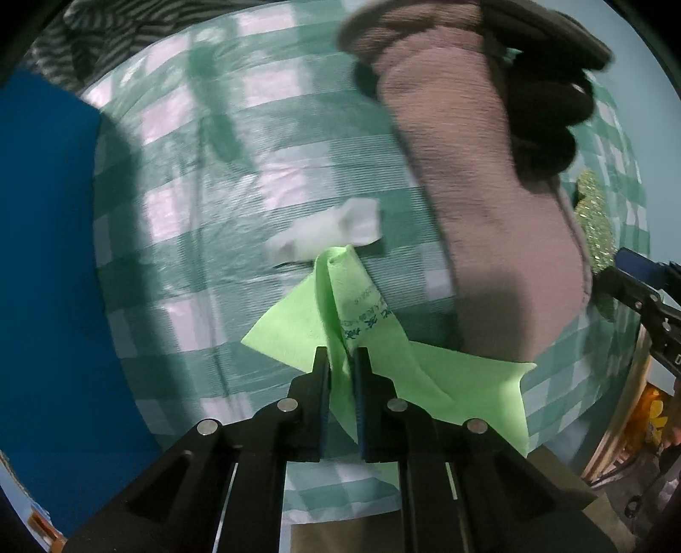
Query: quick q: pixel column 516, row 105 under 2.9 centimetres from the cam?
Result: No
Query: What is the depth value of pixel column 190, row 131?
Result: Approximately 10.4 centimetres
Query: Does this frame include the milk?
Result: No
